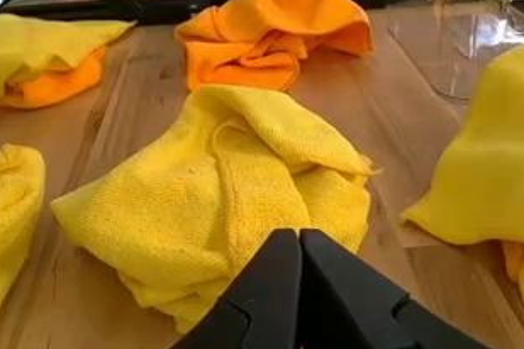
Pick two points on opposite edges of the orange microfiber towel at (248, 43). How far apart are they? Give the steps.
Actual size ≈ 18.5 cm
Edge pixels: (187, 70), (349, 1)
Apparent size = √((349 - 187)² + (70 - 1)²) = 176 px
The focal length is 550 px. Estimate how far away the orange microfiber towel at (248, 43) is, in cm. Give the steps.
Depth = focal length · actual size / apparent size = 550 · 18.5 / 176 = 57.8 cm
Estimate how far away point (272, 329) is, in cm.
6.6
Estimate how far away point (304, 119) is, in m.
0.37
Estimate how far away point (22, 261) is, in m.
0.33
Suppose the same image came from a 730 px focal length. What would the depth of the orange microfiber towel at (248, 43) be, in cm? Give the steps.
Depth = focal length · actual size / apparent size = 730 · 18.5 / 176 = 76.7 cm
